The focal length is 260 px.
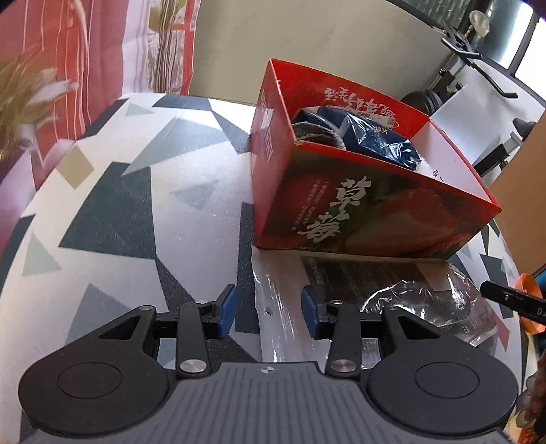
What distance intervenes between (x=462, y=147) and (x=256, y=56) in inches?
50.04

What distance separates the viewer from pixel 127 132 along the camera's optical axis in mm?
325

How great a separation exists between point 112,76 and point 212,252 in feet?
1.237

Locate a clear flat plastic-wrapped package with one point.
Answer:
(392, 290)

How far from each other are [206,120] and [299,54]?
1.291m

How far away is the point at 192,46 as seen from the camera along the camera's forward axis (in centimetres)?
61.4

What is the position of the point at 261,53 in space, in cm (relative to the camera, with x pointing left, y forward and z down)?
(4.1, 127.2, -106.6)

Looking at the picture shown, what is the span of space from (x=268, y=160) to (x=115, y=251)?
17.3 centimetres

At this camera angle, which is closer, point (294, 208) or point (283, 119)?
point (283, 119)

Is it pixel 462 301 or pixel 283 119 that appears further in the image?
pixel 462 301

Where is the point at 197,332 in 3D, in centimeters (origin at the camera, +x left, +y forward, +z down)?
(2.3, 7.7, 3.3)

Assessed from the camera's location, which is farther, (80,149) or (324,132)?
(80,149)

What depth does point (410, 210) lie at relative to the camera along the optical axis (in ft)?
0.728

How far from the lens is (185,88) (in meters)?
0.685

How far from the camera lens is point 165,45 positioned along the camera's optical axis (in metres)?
0.459

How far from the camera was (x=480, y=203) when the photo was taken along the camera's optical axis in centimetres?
21.8

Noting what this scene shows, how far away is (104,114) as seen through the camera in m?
0.344

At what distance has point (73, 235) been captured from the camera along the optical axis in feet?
0.683

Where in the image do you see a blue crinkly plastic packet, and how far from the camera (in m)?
(379, 136), 0.284 m
